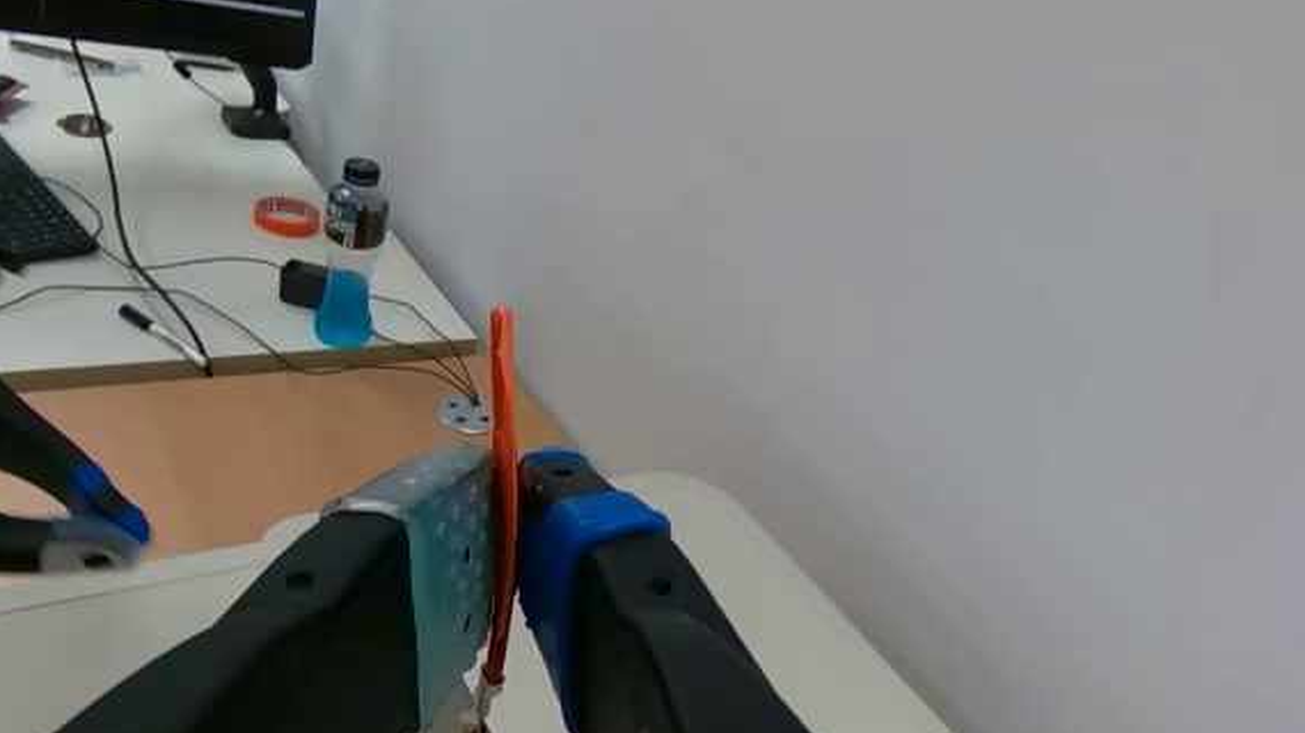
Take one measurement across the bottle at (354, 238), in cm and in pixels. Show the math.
True size ~ 22.2 cm
Edge pixels: (342, 347), (363, 158)
Size in the image = sqrt((363 - 342)**2 + (347 - 158)**2) = 190 px
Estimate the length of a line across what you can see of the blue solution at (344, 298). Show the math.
True size ~ 8.9 cm
Edge pixels: (344, 271), (344, 347)
Size in the image = 347 - 271 = 76 px
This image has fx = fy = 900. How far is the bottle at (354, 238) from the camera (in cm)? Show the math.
Depth = focal length * true size / size in the image = 900 * 22.2 / 190 = 105.2 cm
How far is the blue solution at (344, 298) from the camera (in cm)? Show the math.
Depth = focal length * true size / size in the image = 900 * 8.9 / 76 = 105.4 cm
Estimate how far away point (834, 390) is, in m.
0.751
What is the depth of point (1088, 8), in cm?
55.2
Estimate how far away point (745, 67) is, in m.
0.774
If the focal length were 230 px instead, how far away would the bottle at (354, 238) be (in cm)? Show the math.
Depth = focal length * true size / size in the image = 230 * 22.2 / 190 = 26.9 cm
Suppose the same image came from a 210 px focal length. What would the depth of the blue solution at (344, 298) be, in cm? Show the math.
Depth = focal length * true size / size in the image = 210 * 8.9 / 76 = 24.6 cm
